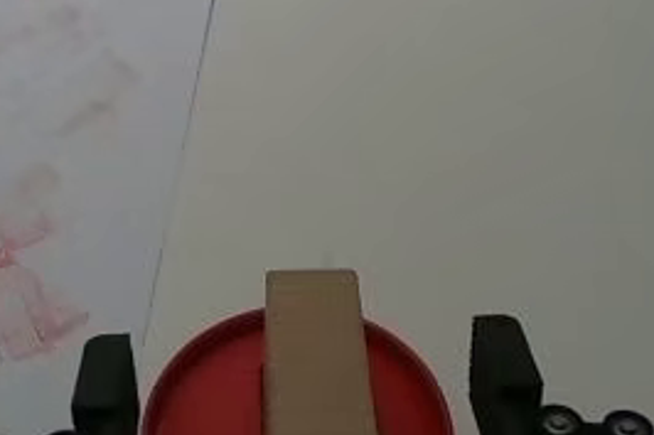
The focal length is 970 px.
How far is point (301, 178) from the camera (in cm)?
26.8
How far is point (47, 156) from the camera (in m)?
0.274
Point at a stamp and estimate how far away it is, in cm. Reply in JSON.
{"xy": [315, 406], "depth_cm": 15.1}
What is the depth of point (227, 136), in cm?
28.1
